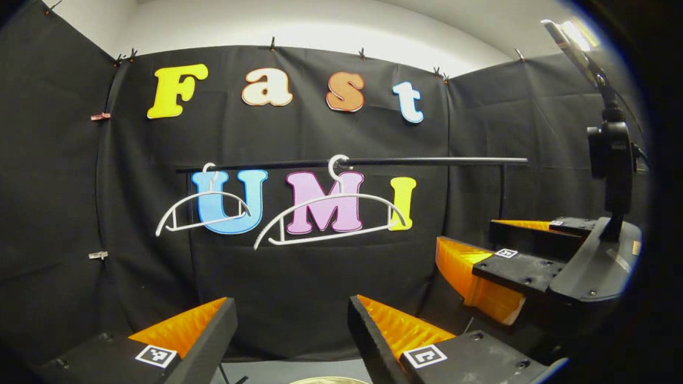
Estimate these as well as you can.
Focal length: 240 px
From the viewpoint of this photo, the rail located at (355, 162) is 508mm away.
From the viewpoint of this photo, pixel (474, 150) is 1165mm away.
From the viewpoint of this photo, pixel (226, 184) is 922mm away.
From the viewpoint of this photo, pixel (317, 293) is 1071mm away.
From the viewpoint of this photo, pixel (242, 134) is 952mm away.
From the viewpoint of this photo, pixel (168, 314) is 811mm away.
